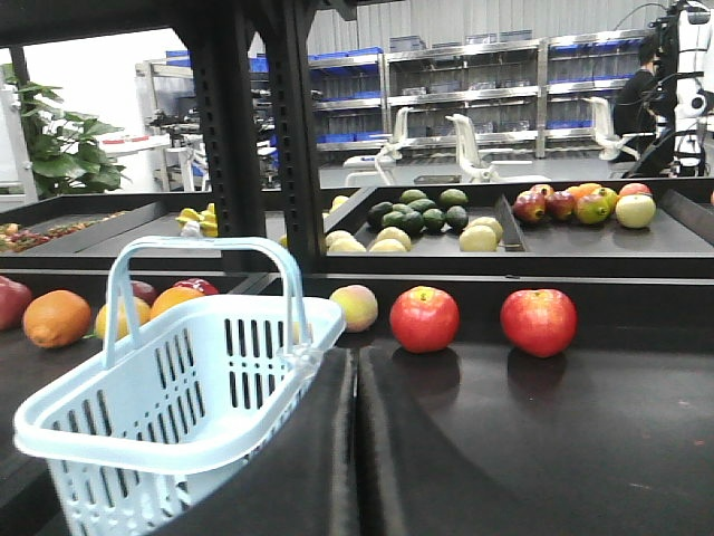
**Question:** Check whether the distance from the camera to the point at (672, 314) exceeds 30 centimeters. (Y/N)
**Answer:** Y

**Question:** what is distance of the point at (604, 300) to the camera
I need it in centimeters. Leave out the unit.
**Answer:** 82.0

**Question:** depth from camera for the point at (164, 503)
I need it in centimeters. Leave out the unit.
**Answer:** 39.1

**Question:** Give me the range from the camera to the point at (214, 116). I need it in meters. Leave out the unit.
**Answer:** 0.933

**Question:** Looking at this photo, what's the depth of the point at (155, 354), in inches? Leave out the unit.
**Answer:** 22.4

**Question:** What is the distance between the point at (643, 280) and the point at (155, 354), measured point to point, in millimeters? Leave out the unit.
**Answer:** 670

